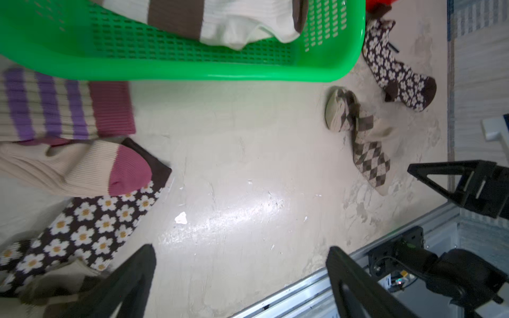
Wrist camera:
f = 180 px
What direction, left or right, puts the gripper in line with the green basket at (220, 74)?
Answer: Left
What direction, left or right, puts the gripper in line with the maroon-toed sock at (82, 167)?
Answer: Left
What direction, left or right, puts the gripper in line with the cream-and-brown socks at (220, 24)?
Answer: Left
What direction, left or right, puts the gripper in line with the purple-striped sock at (49, 107)?
Answer: Left
By how much should the gripper move forward to bring its tips level with the green basket at (220, 74) in centimetres? Round it. Write numbers in words.
Answer: Eleven centimetres
How much more must the gripper move forward for its fingers to be level with the cream-and-brown socks at (220, 24) in centimetres? Round it. Write numbers in words.
Answer: Twenty-two centimetres
